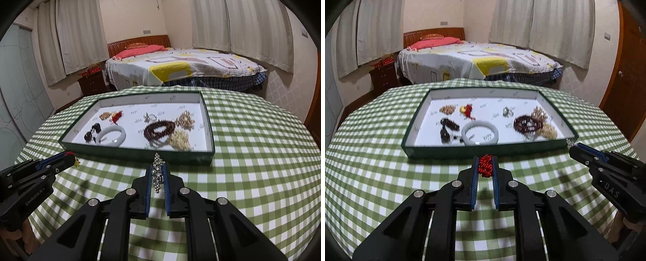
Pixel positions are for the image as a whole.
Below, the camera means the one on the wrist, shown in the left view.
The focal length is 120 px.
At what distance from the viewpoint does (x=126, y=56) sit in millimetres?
1656

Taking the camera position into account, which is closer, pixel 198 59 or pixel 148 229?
pixel 148 229

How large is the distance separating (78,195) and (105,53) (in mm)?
2479

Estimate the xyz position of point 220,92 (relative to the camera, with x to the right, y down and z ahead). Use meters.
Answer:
(0.250, -0.180, 0.417)

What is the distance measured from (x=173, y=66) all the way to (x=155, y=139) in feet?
1.495

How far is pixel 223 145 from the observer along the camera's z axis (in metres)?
0.202

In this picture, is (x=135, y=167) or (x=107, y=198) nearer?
(x=107, y=198)

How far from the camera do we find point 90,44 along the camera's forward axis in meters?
1.544

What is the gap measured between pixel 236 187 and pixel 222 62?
963mm

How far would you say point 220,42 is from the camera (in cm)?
113.2

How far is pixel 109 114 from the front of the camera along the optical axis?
0.335 meters

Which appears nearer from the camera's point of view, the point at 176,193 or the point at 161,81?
the point at 176,193

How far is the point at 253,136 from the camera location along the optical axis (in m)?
0.203

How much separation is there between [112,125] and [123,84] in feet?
2.945

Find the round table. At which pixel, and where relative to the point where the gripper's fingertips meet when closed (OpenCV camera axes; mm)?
(260,150), offset (199, -11, 43)

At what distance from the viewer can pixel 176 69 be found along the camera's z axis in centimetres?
51.9

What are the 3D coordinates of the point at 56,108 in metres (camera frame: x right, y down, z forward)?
(-2.138, -0.615, 1.907)

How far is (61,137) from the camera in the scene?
0.238 meters
